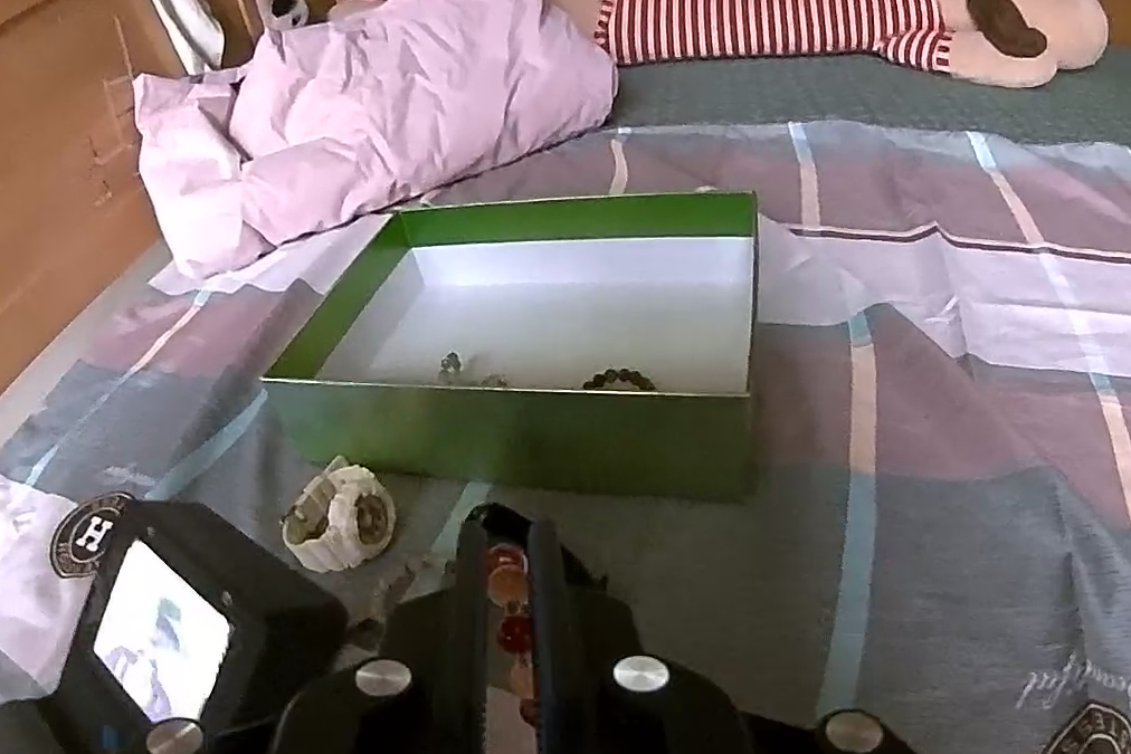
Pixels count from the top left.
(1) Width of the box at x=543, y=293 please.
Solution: I'd estimate 0.288 m.
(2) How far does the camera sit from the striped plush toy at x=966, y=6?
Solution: Somewhere near 0.693 m.
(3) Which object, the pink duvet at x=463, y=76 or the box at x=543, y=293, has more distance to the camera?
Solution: The pink duvet.
